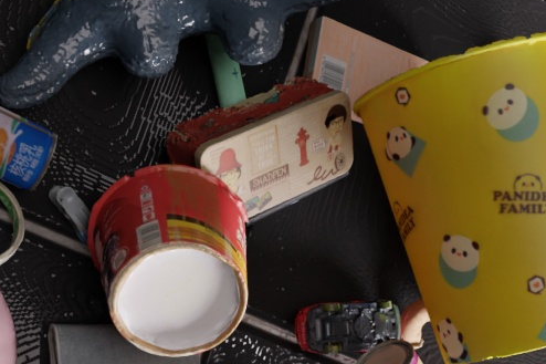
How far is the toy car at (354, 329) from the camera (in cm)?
99.7
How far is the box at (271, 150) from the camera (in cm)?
92.9
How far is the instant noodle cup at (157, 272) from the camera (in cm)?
83.4
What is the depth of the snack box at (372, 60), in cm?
103.3
